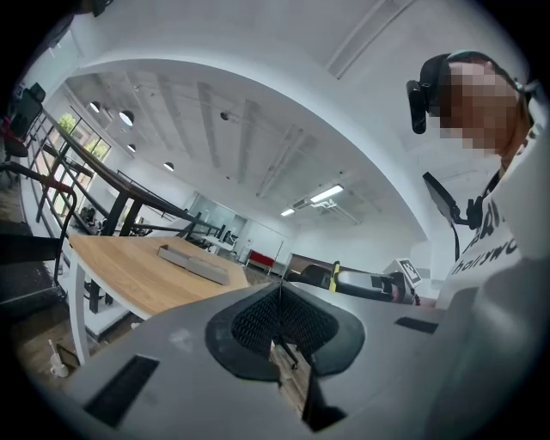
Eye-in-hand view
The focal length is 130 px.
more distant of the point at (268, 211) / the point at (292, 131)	point at (268, 211)
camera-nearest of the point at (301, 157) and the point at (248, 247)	point at (301, 157)
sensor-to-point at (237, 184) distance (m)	6.06
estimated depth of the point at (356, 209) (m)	3.54
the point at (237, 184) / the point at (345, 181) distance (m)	4.85
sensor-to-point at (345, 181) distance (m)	2.91
